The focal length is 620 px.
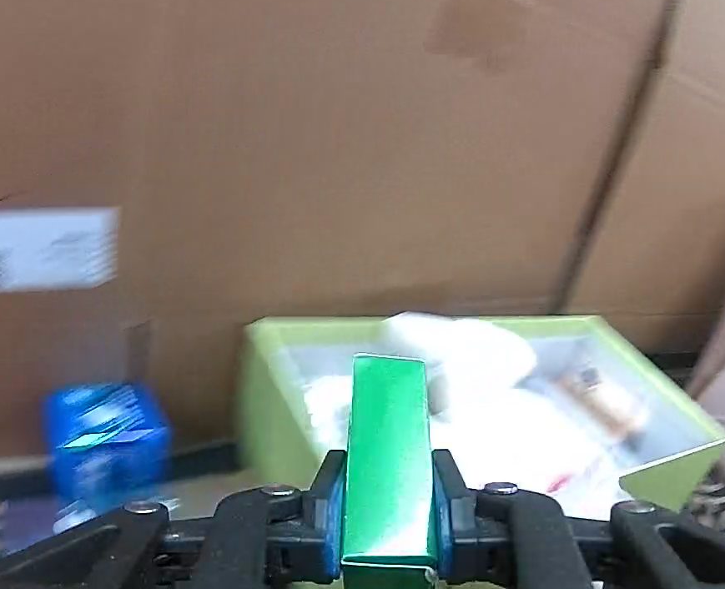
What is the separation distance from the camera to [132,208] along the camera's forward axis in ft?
0.943

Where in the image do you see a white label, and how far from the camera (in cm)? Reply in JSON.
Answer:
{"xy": [33, 249], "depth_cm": 27.0}

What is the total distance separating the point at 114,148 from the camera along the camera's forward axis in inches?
10.55

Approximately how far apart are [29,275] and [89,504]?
0.387ft

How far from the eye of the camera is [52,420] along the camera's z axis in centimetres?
29.7

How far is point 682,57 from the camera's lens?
0.410 meters

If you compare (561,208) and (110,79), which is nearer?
(110,79)

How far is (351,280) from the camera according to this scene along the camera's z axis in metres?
0.379

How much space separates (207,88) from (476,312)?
263 millimetres

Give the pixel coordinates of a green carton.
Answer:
(385, 483)

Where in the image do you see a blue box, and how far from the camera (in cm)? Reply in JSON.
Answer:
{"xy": [106, 437], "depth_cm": 28.7}

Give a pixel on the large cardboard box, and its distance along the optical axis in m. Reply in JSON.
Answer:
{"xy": [231, 83], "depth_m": 0.280}

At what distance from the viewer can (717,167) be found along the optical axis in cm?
49.5

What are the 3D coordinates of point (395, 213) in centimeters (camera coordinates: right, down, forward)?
(2.0, -4.9, 37.0)

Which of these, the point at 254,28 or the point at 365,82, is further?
the point at 365,82

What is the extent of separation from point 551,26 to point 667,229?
246 mm

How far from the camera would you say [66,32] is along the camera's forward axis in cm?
22.9

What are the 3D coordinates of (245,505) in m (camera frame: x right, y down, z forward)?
(-0.019, 0.035, 0.097)

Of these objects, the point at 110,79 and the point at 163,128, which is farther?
the point at 163,128

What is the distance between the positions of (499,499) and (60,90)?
245 mm

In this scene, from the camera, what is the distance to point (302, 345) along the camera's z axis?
0.363 m
